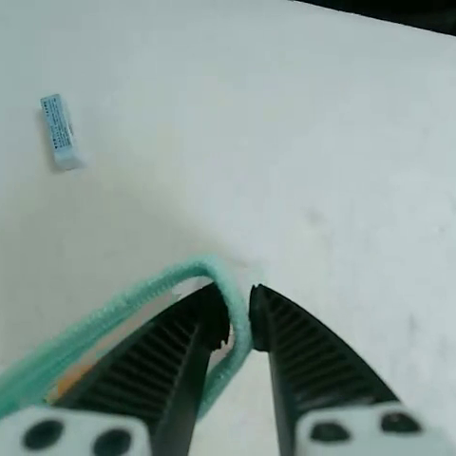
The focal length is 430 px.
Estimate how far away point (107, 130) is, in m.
0.35
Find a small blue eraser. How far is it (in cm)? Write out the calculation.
Pixel: (59, 131)
Endpoints: (49, 96), (70, 169)
Span in the image = sqrt((70 - 49)^2 + (169 - 96)^2) = 76 px
Actual span: about 6.3 cm
Depth = focal length * actual span / span in the image = 430 * 6.3 / 76 = 35.6 cm
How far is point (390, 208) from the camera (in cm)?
33.4
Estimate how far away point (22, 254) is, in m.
0.33
